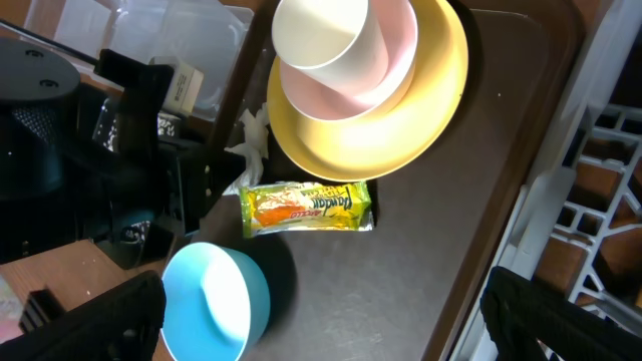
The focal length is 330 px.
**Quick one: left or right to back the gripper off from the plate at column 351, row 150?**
left

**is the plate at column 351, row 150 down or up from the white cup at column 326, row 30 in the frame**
down

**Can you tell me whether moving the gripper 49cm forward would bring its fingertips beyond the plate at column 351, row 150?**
Yes

